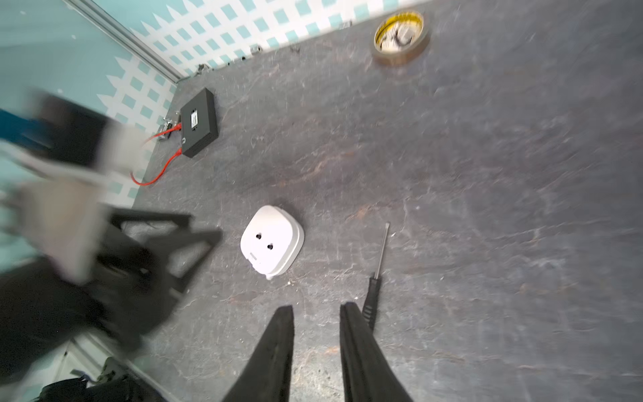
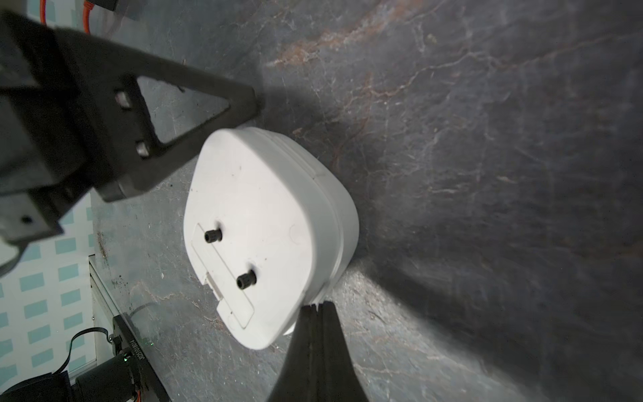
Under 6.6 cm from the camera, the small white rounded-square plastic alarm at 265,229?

no

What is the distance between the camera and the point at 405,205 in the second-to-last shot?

The point at 405,205 in the second-to-last shot sits about 31.5 cm away.

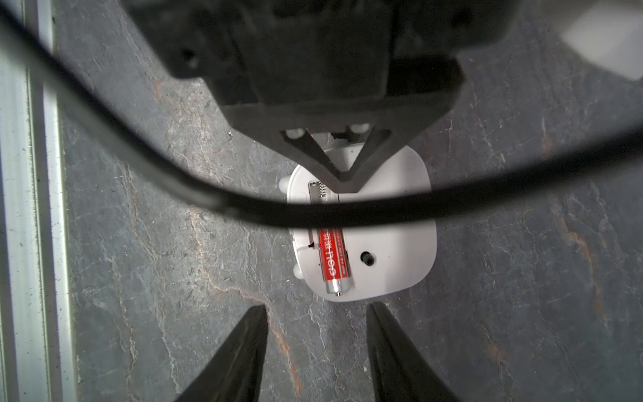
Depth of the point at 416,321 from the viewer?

Approximately 18.4 cm.

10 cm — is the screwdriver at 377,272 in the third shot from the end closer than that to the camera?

no

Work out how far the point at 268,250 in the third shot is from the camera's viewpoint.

The depth is 17.2 cm.

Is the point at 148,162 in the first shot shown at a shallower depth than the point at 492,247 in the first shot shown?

no

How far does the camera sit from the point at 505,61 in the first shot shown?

It's roughly 31.5 cm from the lens.

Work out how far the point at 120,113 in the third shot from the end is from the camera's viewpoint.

Close to 66.3 cm.

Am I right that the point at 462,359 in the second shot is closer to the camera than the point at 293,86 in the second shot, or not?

yes

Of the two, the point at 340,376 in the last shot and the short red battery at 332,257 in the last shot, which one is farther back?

The point at 340,376 in the last shot sits farther back.

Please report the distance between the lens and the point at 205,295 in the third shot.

It's about 17.1 cm away.

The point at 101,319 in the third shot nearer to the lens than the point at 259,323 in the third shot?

no

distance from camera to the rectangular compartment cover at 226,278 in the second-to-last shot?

Looks like 10.5 cm.

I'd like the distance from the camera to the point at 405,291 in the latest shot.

I'd estimate 18.2 cm.

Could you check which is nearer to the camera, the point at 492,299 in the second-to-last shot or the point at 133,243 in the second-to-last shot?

Going with the point at 492,299 in the second-to-last shot.

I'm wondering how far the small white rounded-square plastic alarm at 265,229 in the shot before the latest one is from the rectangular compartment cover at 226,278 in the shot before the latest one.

3.8 cm

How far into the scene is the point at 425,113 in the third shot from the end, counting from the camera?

The depth is 34.3 cm.

